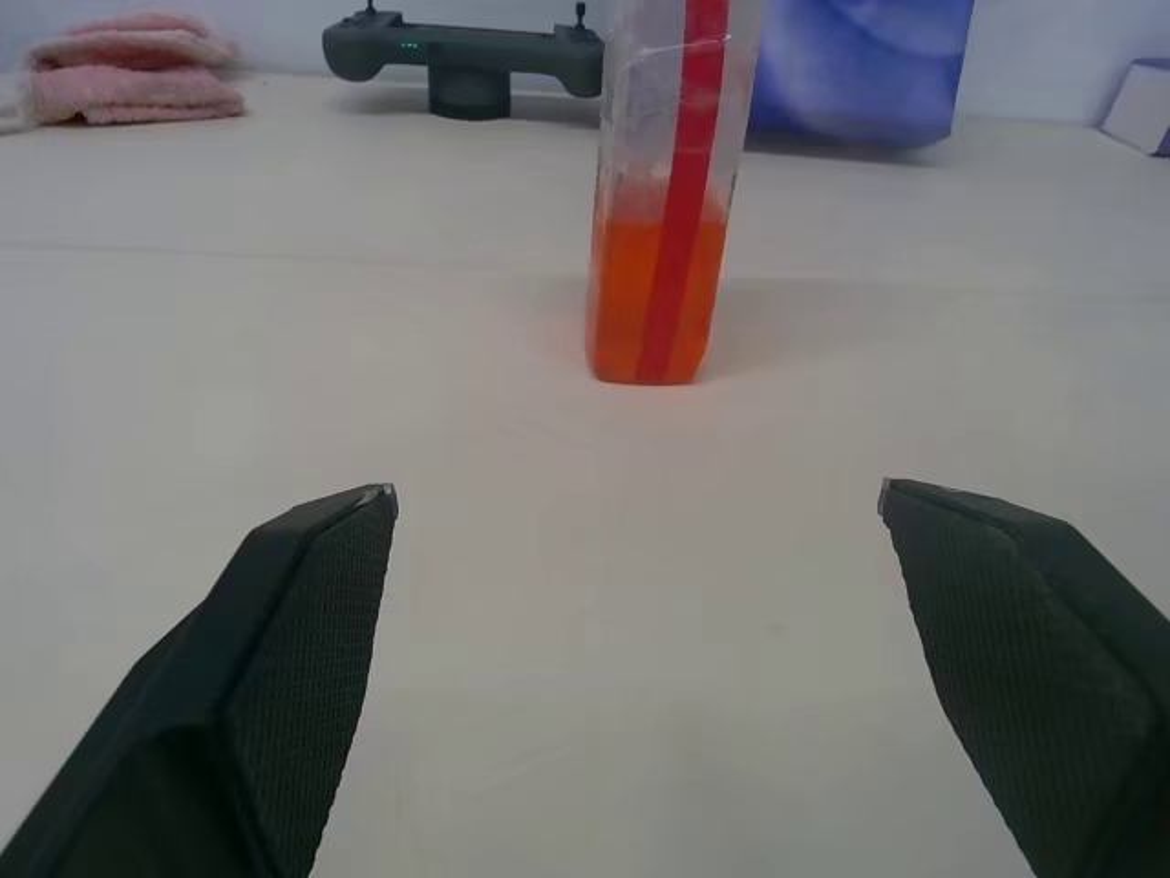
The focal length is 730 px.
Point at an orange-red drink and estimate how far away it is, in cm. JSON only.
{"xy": [651, 302], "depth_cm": 24.6}
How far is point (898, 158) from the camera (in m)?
0.539
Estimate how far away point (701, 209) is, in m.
0.230
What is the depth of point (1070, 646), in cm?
6.5
